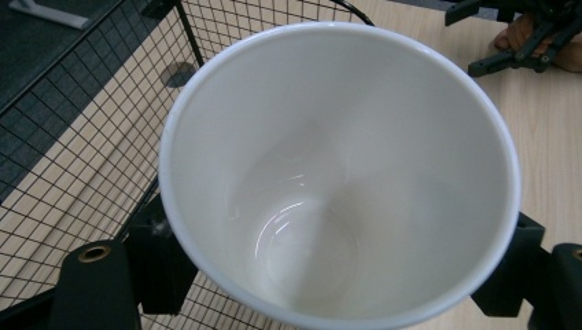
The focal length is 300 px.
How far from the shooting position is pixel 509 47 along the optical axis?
15.48 inches

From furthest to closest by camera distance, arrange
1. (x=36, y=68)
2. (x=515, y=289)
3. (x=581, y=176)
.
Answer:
(x=36, y=68)
(x=581, y=176)
(x=515, y=289)

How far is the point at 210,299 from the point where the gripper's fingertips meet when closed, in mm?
207

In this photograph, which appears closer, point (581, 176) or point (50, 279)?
point (50, 279)

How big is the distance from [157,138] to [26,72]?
4.683ft

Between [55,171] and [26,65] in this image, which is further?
[26,65]

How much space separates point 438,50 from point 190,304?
0.440 metres

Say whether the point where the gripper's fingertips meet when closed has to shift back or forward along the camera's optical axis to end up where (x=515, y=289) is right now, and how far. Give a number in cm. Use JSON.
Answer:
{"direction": "back", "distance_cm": 4.1}

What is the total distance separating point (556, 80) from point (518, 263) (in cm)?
44.8

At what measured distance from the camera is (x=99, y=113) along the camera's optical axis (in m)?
0.375

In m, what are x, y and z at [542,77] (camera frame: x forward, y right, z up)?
(0.385, 0.331, 0.113)

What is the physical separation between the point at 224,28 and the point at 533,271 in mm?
477

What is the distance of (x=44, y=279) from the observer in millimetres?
280

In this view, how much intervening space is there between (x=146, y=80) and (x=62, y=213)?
0.644 feet

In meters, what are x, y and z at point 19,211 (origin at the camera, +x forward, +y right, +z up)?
(0.311, -0.284, -0.049)

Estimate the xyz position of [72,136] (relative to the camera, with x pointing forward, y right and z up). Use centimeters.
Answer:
(35.9, -26.5, 3.4)

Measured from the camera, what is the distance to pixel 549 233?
0.287m

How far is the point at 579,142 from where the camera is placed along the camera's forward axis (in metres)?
0.336

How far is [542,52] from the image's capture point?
313 millimetres

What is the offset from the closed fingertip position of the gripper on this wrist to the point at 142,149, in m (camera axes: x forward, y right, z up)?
(0.236, -0.184, 0.025)

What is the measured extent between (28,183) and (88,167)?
65 mm

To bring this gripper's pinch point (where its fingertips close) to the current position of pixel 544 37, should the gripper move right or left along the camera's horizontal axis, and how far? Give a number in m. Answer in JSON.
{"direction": "right", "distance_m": 0.261}

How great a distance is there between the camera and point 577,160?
325 mm

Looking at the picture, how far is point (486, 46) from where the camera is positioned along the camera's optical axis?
41.7cm

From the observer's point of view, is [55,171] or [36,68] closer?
[55,171]

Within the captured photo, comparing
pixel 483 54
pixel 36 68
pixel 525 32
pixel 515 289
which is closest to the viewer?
pixel 515 289

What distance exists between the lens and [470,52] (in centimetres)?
41.1
